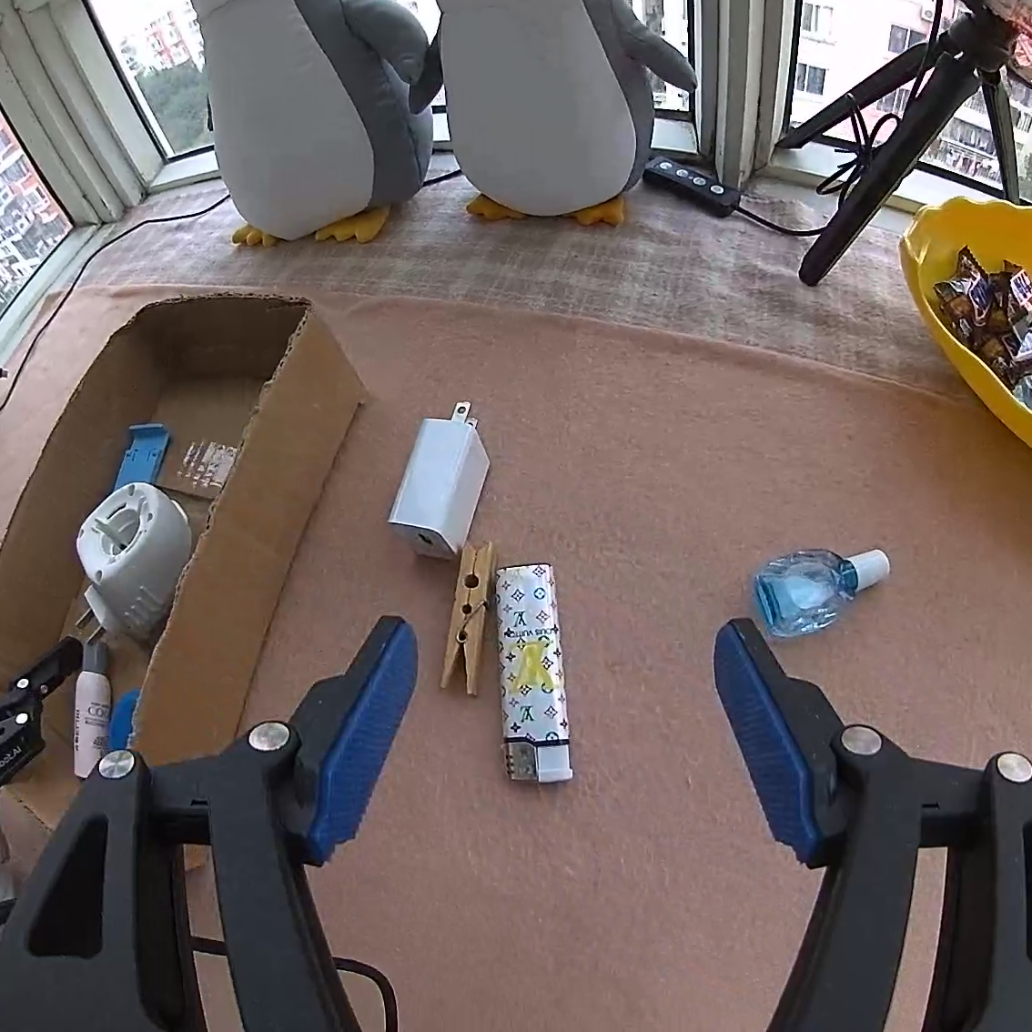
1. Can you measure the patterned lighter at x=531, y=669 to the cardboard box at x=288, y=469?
Just about 5.1 inches.
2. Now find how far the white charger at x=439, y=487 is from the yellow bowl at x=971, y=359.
8.9 inches
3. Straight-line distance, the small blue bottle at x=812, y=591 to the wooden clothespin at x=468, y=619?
I get 5.0 inches.
